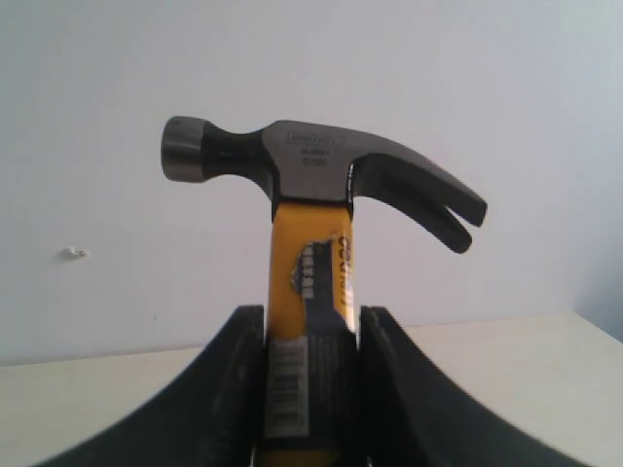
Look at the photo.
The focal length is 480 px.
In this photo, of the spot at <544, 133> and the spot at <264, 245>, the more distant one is the spot at <544, 133>.
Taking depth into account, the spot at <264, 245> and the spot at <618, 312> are 88 cm apart.
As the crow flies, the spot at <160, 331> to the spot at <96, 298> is 9 cm.
